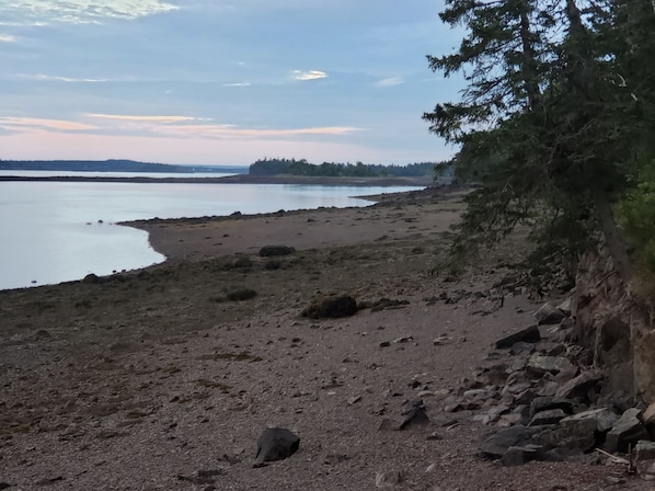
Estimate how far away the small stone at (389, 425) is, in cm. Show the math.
Endpoints: (378, 425), (398, 425)
Real size: about 17.7 cm
Size in pixels = 398 - 378 = 20 px
Focal length: about 730 px
Depth = focal length * real size / size in pixels = 730 * 17.7 / 20 = 646.0 cm
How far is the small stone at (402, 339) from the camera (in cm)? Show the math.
Endpoints: (392, 341), (413, 338)
Real size: about 30.1 cm
Size in pixels = sqrt((413 - 392)^2 + (341 - 338)^2) = 21 px
Depth = focal length * real size / size in pixels = 730 * 30.1 / 21 = 1046.3 cm
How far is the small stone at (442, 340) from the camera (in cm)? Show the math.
Endpoints: (432, 342), (452, 337)
Real size: about 27.3 cm
Size in pixels = sqrt((452 - 432)^2 + (342 - 337)^2) = 21 px
Depth = focal length * real size / size in pixels = 730 * 27.3 / 21 = 949.0 cm
